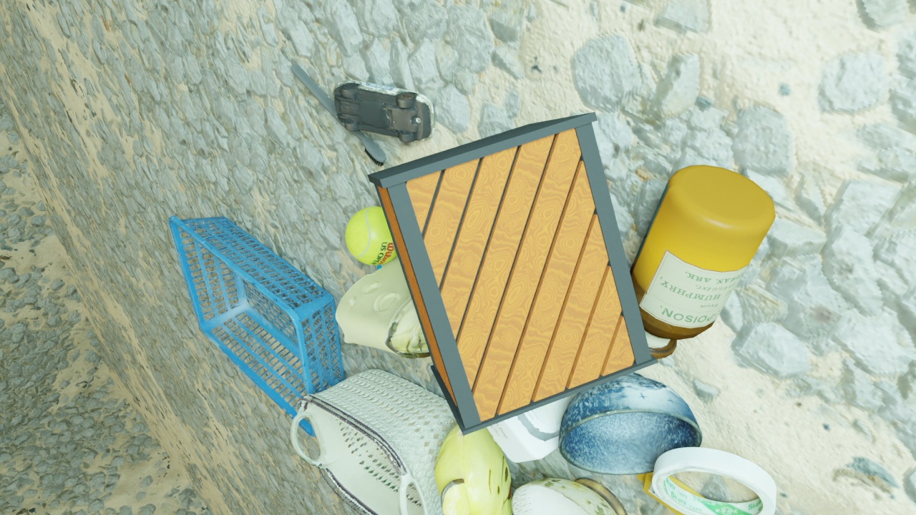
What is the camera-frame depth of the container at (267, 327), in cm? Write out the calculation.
Edges: (168, 219), (339, 381)
True span across the view ≈ 38.0 cm
Apparent span = √((339 − 168)² + (381 − 219)²) = 236 px
Focal length ≈ 660 px
Distance = focal length × true span / apparent span = 660 × 38.0 / 236 = 106.3 cm
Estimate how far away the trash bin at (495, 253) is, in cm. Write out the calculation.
Edges: (478, 139), (564, 396)
True span across the view ≈ 19.9 cm
Apparent span = √((564 − 478)² + (396 − 139)²) = 271 px
Distance = focal length × true span / apparent span = 660 × 19.9 / 271 = 48.5 cm
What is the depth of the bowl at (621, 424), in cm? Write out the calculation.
Edges: (559, 432), (701, 433)
True span across the view ≈ 12.0 cm
Apparent span = √((701 − 559)² + (433 − 432)²) = 142 px
Distance = focal length × true span / apparent span = 660 × 12.0 / 142 = 55.8 cm
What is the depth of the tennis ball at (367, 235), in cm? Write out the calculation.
Edges: (359, 210), (377, 265)
True span across the view ≈ 6.4 cm
Apparent span = √((377 − 359)² + (265 − 210)²) = 58 px
Distance = focal length × true span / apparent span = 660 × 6.4 / 58 = 72.8 cm
